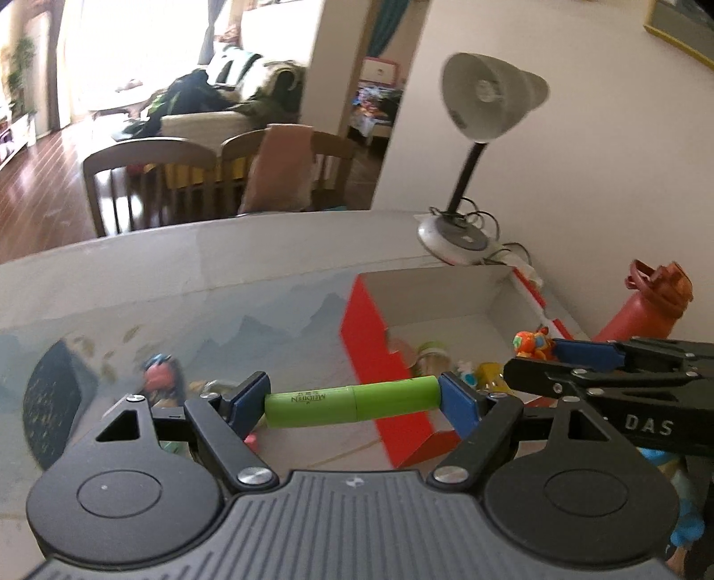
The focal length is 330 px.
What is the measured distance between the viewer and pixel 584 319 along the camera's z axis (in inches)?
24.66

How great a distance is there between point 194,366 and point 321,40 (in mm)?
1926

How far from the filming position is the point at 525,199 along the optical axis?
719mm

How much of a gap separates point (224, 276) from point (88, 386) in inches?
10.25

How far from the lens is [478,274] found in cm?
46.6

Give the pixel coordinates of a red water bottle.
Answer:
(646,307)

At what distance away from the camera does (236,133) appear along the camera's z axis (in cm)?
155.6

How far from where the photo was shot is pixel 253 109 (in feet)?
5.04

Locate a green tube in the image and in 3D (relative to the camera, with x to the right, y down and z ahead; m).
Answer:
[348,401], at (-0.002, 0.042, 0.131)

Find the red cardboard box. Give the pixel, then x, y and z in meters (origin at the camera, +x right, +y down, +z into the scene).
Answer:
(379, 357), at (0.027, 0.062, 0.344)

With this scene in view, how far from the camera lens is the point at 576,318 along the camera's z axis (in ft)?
2.13

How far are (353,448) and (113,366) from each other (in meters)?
0.31

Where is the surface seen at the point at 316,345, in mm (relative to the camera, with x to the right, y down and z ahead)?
(-49, 62, 430)

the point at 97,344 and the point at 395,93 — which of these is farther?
the point at 395,93

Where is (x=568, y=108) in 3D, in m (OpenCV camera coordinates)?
(0.481, -0.423, 0.544)

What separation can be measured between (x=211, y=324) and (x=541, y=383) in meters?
0.39

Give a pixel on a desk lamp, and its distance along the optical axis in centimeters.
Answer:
[451, 232], 66.2 centimeters

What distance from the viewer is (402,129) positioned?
106.5cm

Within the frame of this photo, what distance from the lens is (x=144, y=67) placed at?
108.31 inches

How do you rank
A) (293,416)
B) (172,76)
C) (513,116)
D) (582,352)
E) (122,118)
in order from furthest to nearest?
1. (172,76)
2. (122,118)
3. (513,116)
4. (582,352)
5. (293,416)

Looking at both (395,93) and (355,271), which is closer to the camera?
(355,271)
